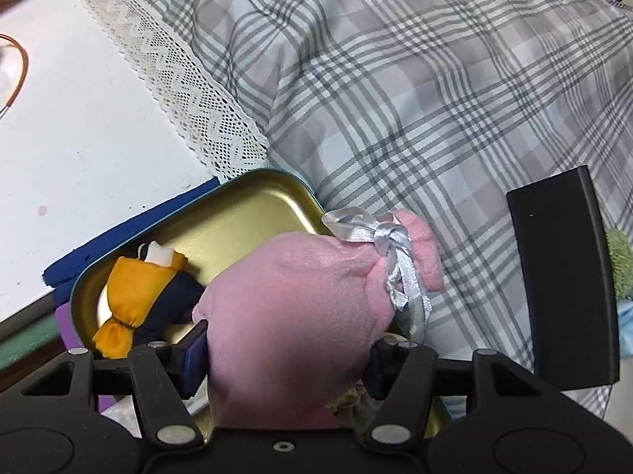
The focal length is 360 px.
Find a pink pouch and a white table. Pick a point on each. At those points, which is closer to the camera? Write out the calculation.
Pink pouch: at (306, 300), depth ≈ 10.9 cm
White table: at (62, 120), depth ≈ 30.2 cm
Depths: 10.9 < 30.2
Answer: pink pouch
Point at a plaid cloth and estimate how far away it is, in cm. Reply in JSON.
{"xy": [428, 71], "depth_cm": 25.5}
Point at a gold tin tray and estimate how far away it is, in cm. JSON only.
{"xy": [232, 203], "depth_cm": 28.2}
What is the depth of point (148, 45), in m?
0.326
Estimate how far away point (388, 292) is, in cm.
11.6
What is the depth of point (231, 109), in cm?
31.5
